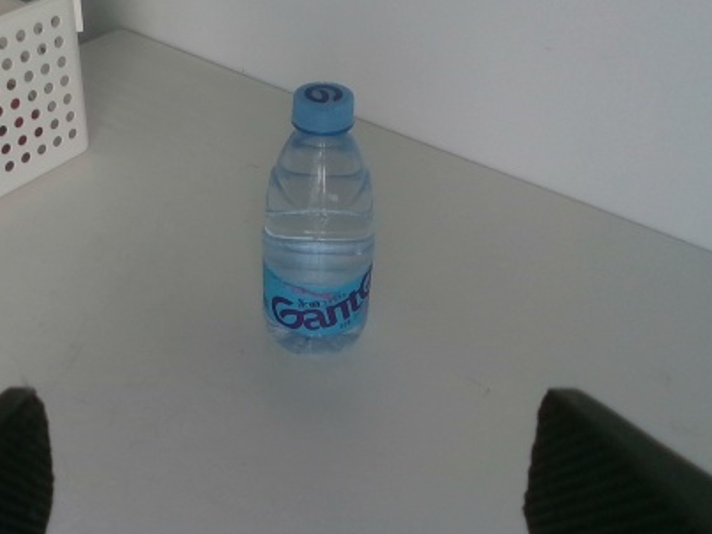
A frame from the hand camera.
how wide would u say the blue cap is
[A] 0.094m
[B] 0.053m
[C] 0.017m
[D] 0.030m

D

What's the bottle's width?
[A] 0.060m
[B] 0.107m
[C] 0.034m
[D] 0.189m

A

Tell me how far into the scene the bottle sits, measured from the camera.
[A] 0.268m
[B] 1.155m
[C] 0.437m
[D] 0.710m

C

